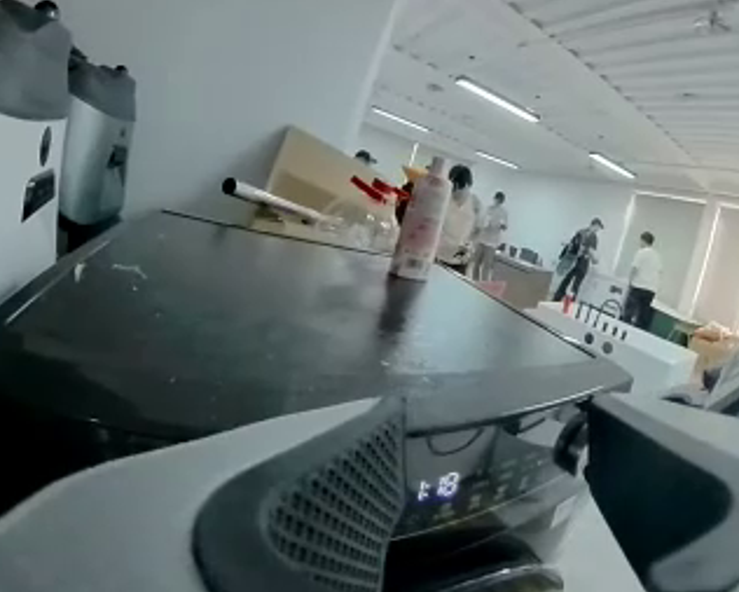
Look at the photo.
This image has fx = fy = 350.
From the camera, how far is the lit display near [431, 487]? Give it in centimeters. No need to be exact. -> Around 24 cm.
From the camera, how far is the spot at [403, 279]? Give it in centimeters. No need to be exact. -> Around 60 cm.
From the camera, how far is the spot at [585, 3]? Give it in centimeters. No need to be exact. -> Around 156 cm.
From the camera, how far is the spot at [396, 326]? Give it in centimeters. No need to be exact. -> Around 40 cm.
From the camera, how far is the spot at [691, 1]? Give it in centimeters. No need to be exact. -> Around 100 cm.
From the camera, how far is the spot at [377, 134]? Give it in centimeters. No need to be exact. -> Around 510 cm.
